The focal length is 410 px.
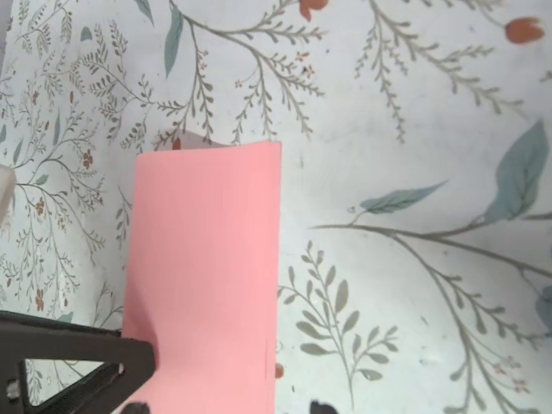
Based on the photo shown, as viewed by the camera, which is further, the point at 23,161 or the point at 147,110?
the point at 23,161

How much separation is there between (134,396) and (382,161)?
6.59 inches

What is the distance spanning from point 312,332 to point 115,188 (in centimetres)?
16.6

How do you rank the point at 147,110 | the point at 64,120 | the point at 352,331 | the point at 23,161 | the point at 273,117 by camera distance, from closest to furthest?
the point at 352,331 → the point at 273,117 → the point at 147,110 → the point at 64,120 → the point at 23,161

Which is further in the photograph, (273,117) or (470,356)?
(273,117)

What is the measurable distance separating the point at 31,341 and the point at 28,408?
2.48 inches

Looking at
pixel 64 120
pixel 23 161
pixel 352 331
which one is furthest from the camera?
pixel 23 161

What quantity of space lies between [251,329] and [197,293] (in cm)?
3.4

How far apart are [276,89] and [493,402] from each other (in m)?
0.13

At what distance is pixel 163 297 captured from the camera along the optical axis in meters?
0.21

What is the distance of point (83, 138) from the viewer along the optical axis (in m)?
0.30

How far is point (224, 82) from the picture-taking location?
0.667 ft

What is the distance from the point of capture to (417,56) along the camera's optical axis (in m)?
0.14

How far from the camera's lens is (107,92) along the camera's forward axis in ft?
0.91

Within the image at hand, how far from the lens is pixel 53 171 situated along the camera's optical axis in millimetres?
327

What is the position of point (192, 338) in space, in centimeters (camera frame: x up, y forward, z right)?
(-6.0, 19.6, -4.2)

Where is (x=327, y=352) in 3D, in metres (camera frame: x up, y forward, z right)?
(-0.051, 0.157, 0.018)

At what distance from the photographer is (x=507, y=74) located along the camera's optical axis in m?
0.13

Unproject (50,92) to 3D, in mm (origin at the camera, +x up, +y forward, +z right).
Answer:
(97, 345, -205)

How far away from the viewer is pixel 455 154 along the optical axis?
0.443ft

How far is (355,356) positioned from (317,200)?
0.06m

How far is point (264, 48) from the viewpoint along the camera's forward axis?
0.617 ft

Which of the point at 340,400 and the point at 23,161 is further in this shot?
the point at 23,161
